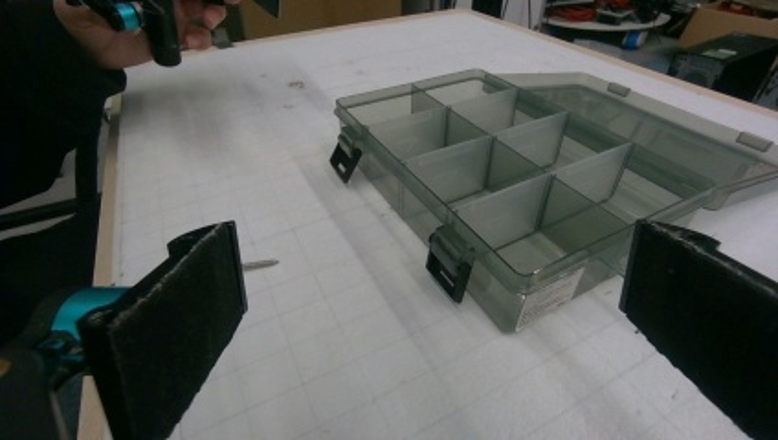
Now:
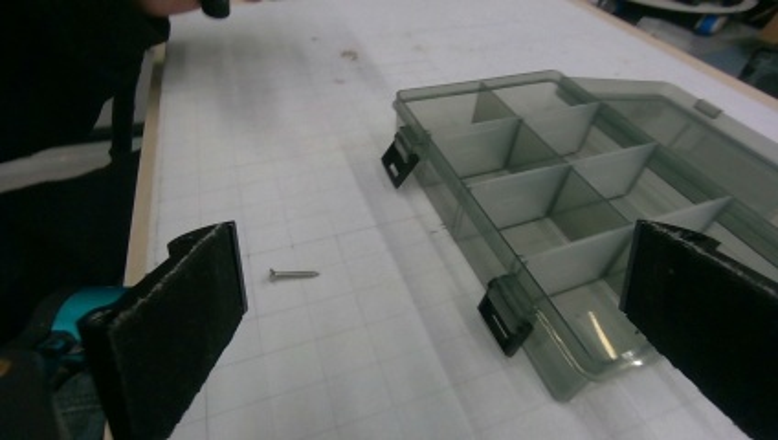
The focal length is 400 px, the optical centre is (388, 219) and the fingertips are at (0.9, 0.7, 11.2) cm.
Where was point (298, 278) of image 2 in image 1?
[259, 267]
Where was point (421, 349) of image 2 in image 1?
[377, 309]
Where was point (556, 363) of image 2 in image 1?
[501, 301]
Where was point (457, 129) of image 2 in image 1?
[393, 123]
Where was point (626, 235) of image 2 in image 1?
[546, 183]
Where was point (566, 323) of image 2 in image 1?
[499, 257]
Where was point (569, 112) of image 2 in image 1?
[492, 99]
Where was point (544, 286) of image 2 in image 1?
[480, 234]
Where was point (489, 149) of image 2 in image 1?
[425, 138]
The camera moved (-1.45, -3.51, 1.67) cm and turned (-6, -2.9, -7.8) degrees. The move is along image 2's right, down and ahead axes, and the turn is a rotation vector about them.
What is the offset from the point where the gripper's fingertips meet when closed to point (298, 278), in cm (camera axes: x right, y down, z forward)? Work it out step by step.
Match in image 1: (259, 267)
Lens distortion: small
Without the rotation = (259, 267) rotated by (6, 2.9, 7.8) degrees = (279, 208)
Shift in y = 208 − 278 = -70 px
Pixels from centre = 208 − 219 = -11 px
Depth = (focal length × move down − pixels from centre × move ahead) / shift = (400 × (-3.51) − (-11) × 1.67) / (-70) = (-1404 − (-18.37)) / (-70) = -1385.63 / (-70) = 19.8 cm
Right of the camera = (x − centre x) × depth / focal length = (298 − 388) × 19.8 / 400 = -4.5 cm
Down from the camera = (y − centre y) × depth / focal length = (278 − 219) × 19.8 / 400 = 2.9 cm
From the fingertips = (right, down, depth) − fingertips = (-4.5, 2.9, 19.8) − (0.9, 0.7, 11.2) = (-5.4, 2.2, 8.6) cm
Would closing now pinch that exact spot? no
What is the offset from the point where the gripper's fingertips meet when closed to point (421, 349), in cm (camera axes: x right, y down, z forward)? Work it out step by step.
Match in image 1: (377, 309)
Lens distortion: small
Without the rotation = (377, 309) rotated by (6, 2.9, 7.8) degrees = (388, 265)
Shift in y = 265 − 349 = -84 px
Pixels from centre = 265 − 219 = 46 px
Depth = (focal length × move down − pixels from centre × move ahead) / shift = (400 × (-3.51) − 46 × 1.67) / (-84) = (-1404 − 76.82) / (-84) = -1480.82 / (-84) = 17.6 cm
Right of the camera = (x − centre x) × depth / focal length = (421 − 388) × 17.6 / 400 = 1.5 cm
Down from the camera = (y − centre y) × depth / focal length = (349 − 219) × 17.6 / 400 = 5.7 cm
From the fingertips = (right, down, depth) − fingertips = (1.5, 5.7, 17.6) − (0.9, 0.7, 11.2) = (0.6, 5.0, 6.4) cm
Would closing now pinch that exact spot? no
